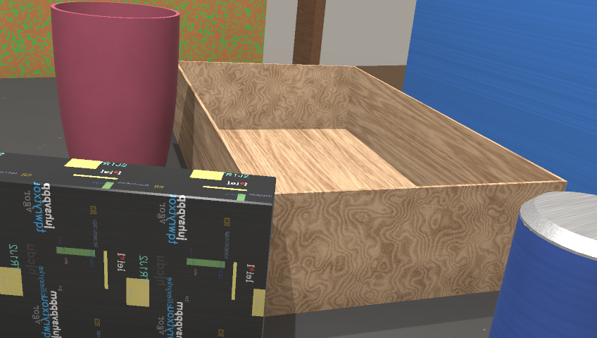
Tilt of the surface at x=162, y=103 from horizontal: 86 degrees
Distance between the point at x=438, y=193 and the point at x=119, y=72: 9.7 inches
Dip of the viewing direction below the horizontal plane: 21 degrees
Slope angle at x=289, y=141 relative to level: 0 degrees
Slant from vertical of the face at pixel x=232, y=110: 0 degrees
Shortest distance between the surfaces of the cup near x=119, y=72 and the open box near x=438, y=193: 0.7 inches
